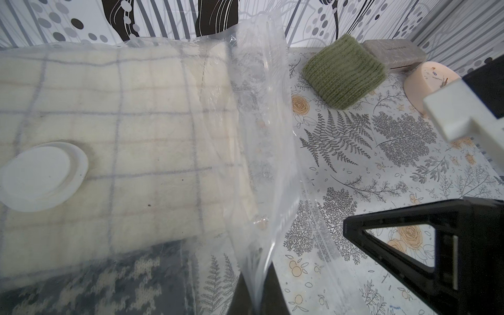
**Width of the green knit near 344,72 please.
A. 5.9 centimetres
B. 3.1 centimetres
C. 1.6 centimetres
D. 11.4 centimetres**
D. 11.4 centimetres

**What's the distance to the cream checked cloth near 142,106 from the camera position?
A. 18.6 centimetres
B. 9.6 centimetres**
A. 18.6 centimetres

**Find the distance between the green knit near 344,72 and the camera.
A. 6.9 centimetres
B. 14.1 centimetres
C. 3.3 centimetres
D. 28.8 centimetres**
D. 28.8 centimetres

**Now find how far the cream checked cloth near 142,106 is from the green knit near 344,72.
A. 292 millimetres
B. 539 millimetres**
A. 292 millimetres

